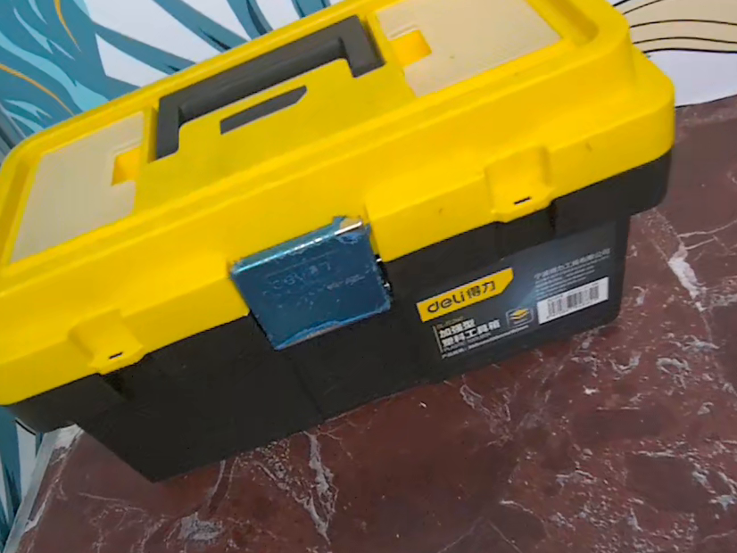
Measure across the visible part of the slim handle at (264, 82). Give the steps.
Physical size: about 12.7 cm
Endpoints: (156, 128), (371, 38)
Apparent size = sqrt((371 - 156)^2 + (128 - 38)^2) = 233 px
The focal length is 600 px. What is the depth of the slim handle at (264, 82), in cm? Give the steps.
Distance from the camera = focal length * physical size / apparent size = 600 * 12.7 / 233 = 32.7 cm
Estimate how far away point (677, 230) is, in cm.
41.0
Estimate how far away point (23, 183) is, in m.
0.347
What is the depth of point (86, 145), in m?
0.345
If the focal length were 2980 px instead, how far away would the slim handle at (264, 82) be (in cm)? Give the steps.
Distance from the camera = focal length * physical size / apparent size = 2980 * 12.7 / 233 = 162.4 cm
